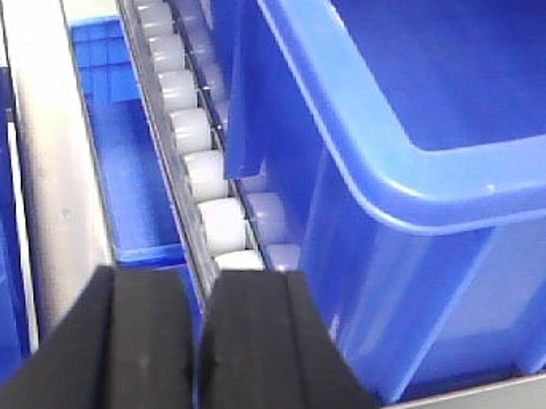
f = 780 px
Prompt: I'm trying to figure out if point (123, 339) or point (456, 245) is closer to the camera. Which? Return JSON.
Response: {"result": "point (123, 339)"}

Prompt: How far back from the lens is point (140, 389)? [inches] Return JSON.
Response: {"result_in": 3.6}

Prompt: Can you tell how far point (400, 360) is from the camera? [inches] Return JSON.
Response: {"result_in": 12.8}

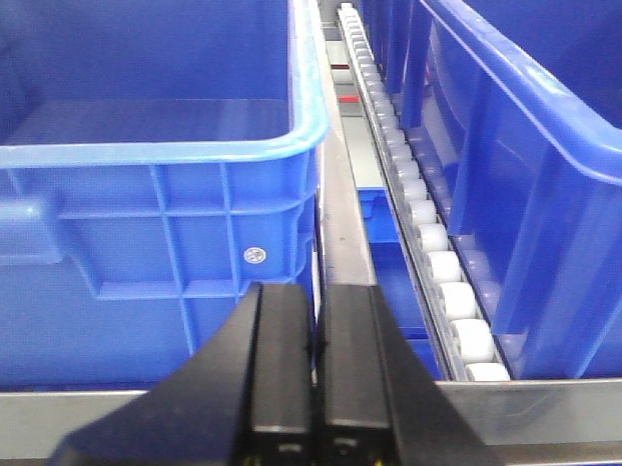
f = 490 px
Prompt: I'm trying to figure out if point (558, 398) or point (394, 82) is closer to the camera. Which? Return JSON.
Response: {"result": "point (558, 398)"}

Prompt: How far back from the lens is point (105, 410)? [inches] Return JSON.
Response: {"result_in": 11.1}

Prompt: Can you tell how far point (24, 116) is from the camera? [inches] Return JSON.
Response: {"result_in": 21.3}

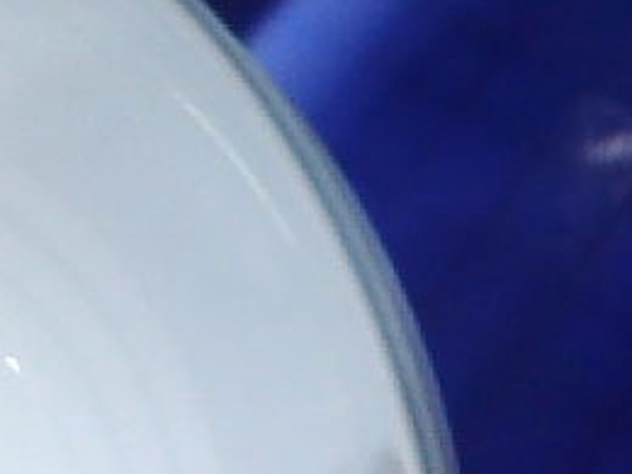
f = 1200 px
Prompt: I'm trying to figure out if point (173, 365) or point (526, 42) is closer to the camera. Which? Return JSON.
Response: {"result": "point (173, 365)"}

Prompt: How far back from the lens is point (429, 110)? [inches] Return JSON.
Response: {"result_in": 13.7}

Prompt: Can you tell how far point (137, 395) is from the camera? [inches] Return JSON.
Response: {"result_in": 5.6}

